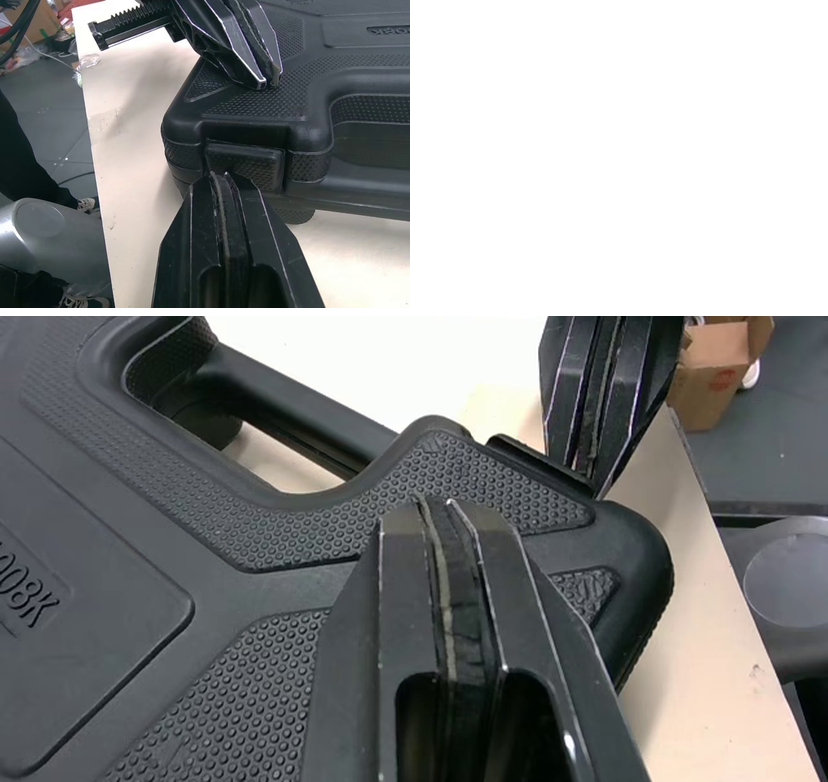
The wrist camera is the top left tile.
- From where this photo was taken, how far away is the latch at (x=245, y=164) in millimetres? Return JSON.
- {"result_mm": 105}
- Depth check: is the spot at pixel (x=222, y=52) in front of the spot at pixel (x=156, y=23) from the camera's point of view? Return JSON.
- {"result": true}
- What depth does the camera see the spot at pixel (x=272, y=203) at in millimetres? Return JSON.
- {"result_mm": 118}
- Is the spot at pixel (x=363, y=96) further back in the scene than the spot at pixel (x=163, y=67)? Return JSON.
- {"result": false}
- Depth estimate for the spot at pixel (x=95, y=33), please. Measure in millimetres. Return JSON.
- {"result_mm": 146}
